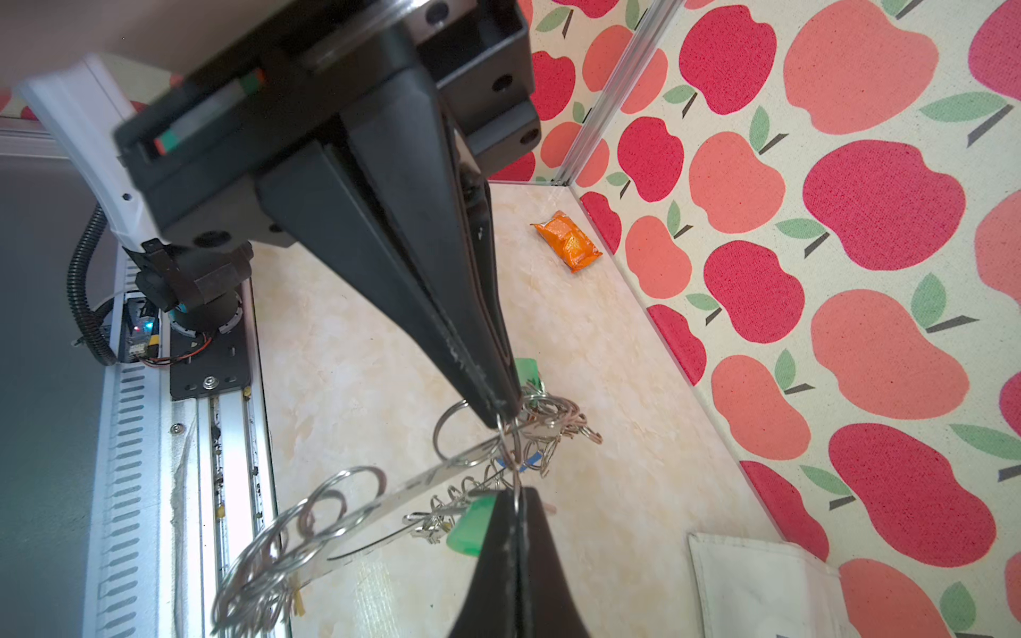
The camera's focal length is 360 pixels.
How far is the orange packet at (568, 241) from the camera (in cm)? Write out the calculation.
Real size ≈ 12.1 cm
Opposite edges: (550, 219), (588, 265)
Size in pixels = √((588 − 550)² + (265 − 219)²) = 60 px
Distance = focal length × real size / size in pixels = 360 × 12.1 / 60 = 72.6 cm
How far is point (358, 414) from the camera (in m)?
0.456
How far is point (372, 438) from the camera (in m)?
0.448
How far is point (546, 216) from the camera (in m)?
0.842
